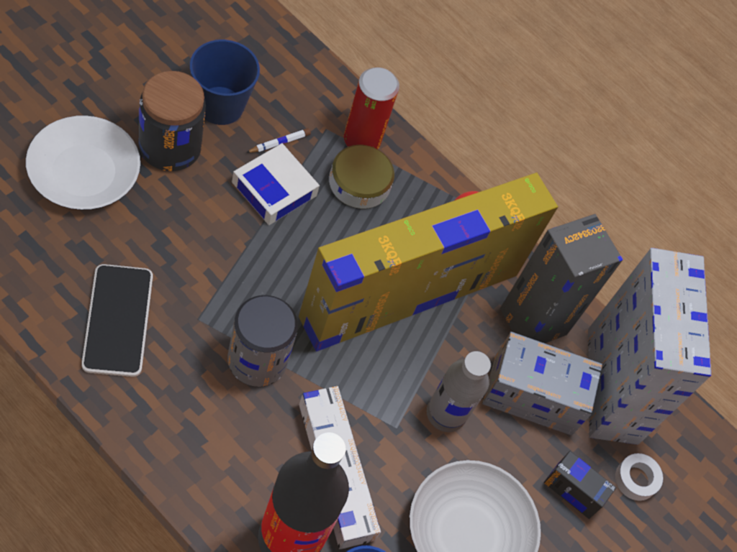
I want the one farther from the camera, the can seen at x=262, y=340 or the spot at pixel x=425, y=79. spot at pixel x=425, y=79
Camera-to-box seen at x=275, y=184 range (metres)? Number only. 1.60
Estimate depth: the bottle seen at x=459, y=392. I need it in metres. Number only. 1.41
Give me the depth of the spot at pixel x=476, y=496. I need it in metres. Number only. 1.47
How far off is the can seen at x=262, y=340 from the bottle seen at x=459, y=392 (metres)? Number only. 0.24
